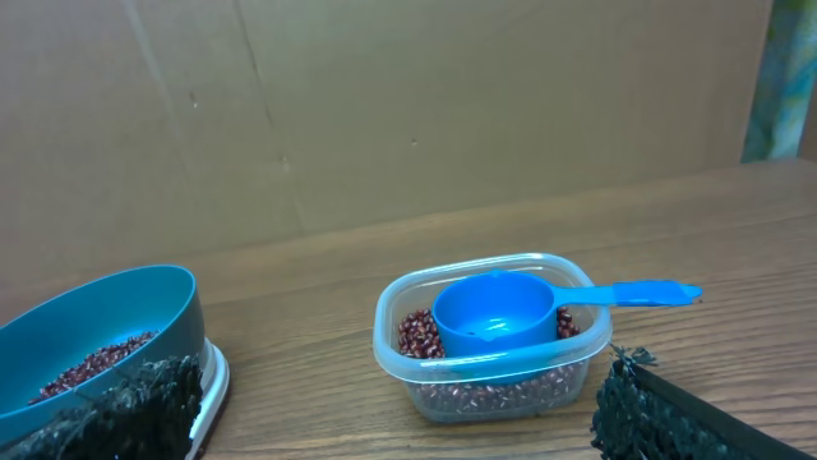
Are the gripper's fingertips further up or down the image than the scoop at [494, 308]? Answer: down
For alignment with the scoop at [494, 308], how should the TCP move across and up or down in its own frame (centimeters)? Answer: 7.2 centimeters right, 12.8 centimeters down
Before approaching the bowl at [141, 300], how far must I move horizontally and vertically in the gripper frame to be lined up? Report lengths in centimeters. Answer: 25.1 centimeters left, 15.2 centimeters down
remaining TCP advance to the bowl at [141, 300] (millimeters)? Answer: about 251 millimeters
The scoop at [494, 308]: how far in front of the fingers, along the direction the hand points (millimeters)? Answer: about 209 millimeters
